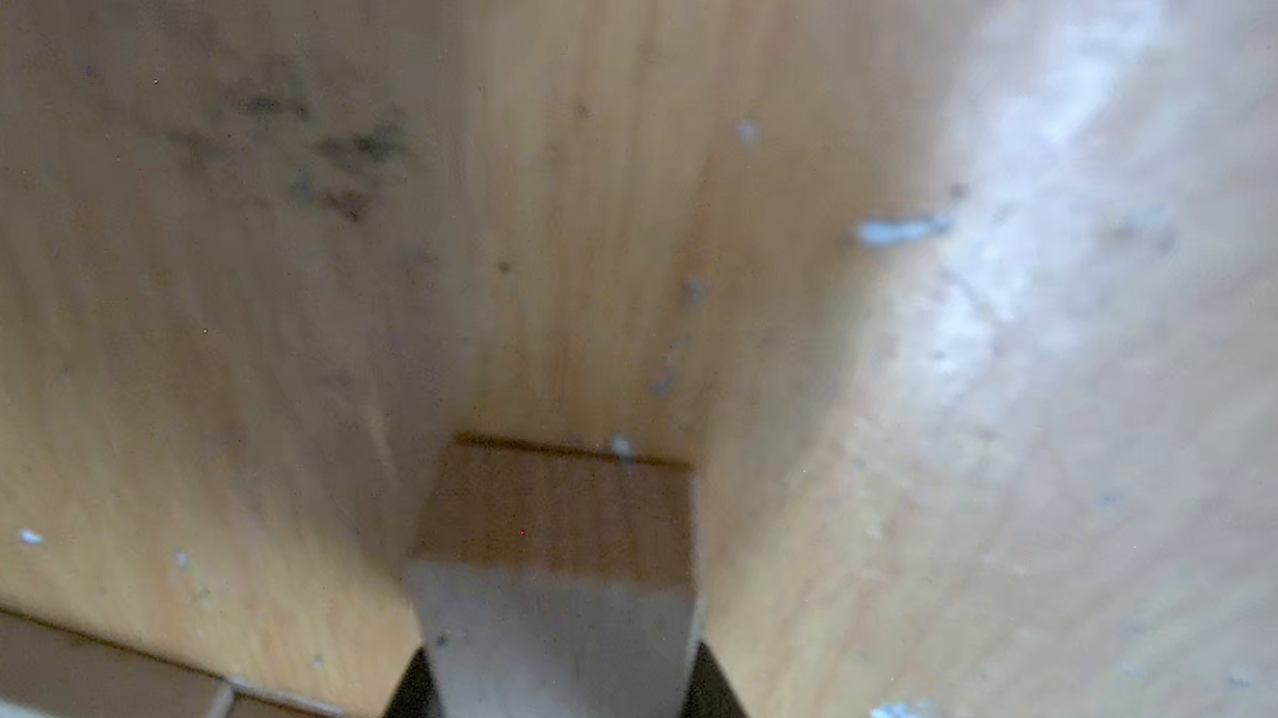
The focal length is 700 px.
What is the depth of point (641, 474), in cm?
7.3
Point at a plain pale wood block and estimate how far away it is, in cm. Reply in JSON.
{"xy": [552, 559], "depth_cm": 6.5}
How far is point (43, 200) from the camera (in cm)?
7.1
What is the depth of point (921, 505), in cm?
7.1
